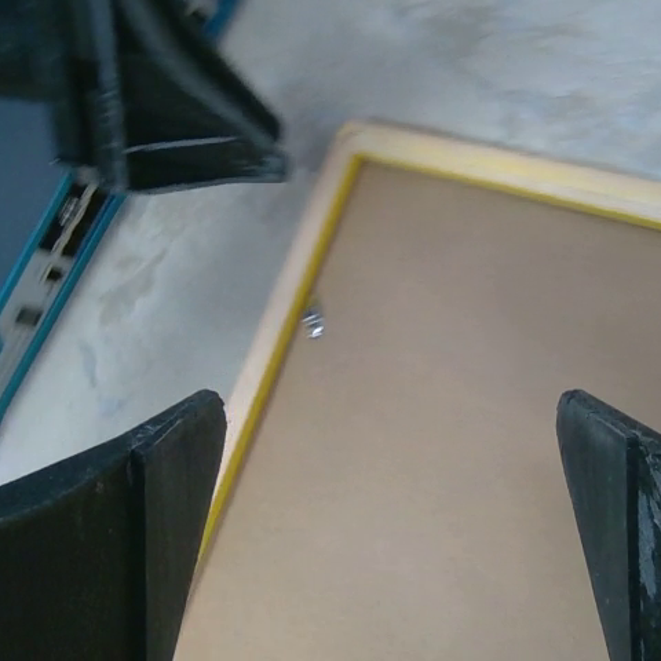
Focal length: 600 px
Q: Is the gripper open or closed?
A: The gripper is open.
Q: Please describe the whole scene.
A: A brown panel with a pale, yellow-edged wooden border lies on a mottled grey surface, and a small shiny metallic object rests near its left edge. Dark gripper fingers enter from the left and right sides of the view. At the upper left there is another black object, along with a dark item edged in blue.
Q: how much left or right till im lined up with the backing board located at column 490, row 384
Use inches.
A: 1.6 inches to the right.
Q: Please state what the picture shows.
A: The picture shows dark gripper fingers above a brown panel with a pale wooden border, with a small shiny metallic object near the border.
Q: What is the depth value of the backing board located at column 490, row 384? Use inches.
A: 9.9 inches.
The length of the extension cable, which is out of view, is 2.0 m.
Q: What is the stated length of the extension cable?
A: 2.0 m
